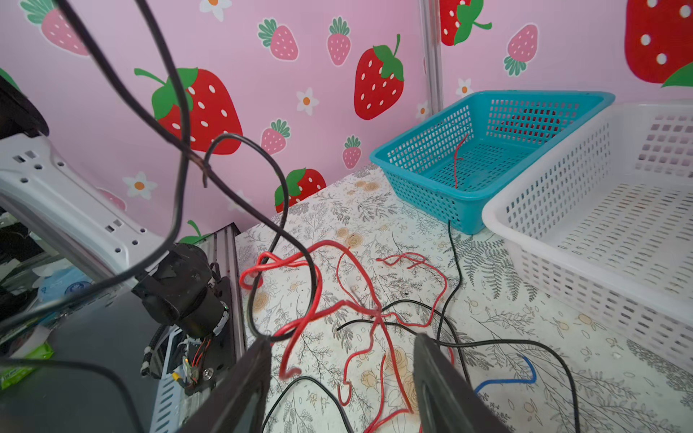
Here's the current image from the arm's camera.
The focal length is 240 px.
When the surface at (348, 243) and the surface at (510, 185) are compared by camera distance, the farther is the surface at (348, 243).
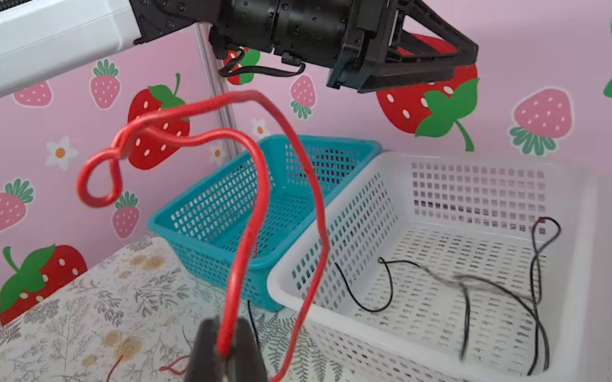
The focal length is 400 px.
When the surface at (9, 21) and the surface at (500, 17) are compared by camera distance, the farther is the surface at (500, 17).
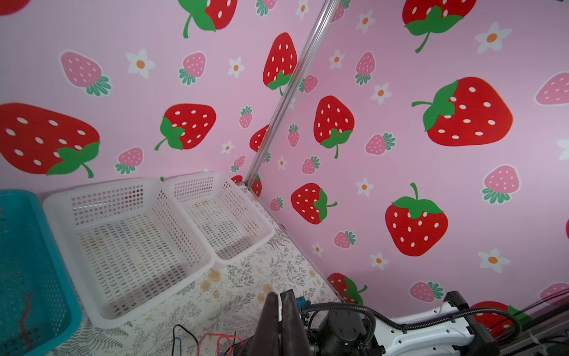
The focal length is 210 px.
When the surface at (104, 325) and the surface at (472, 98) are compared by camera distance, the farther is the surface at (472, 98).
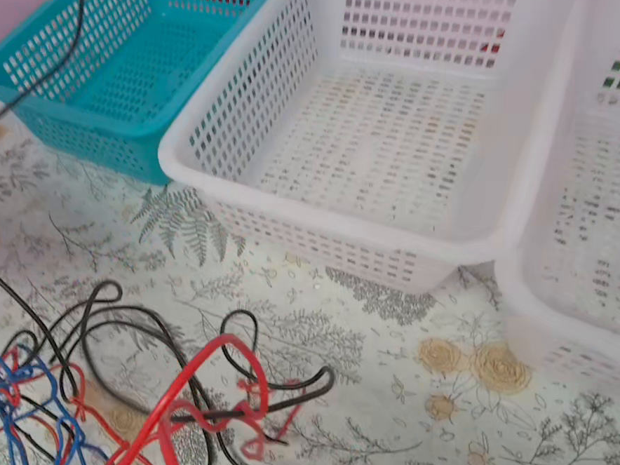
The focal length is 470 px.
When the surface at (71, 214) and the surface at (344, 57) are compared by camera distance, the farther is the surface at (344, 57).
